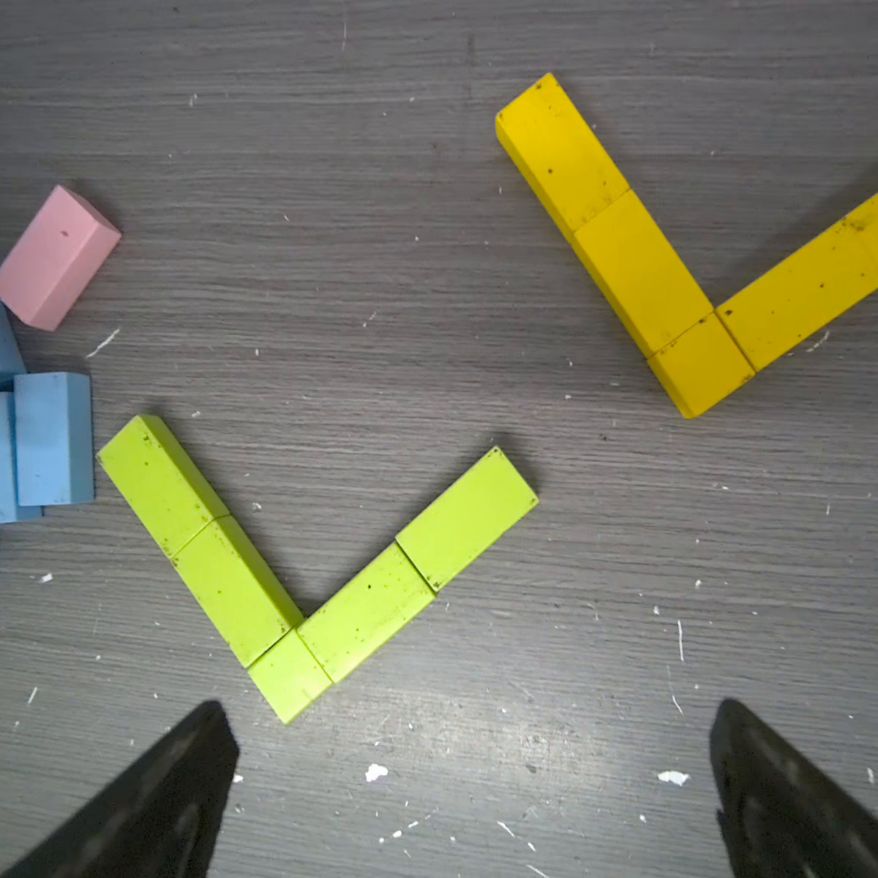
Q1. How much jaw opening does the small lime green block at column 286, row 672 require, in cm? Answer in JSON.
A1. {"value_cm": 2.9}

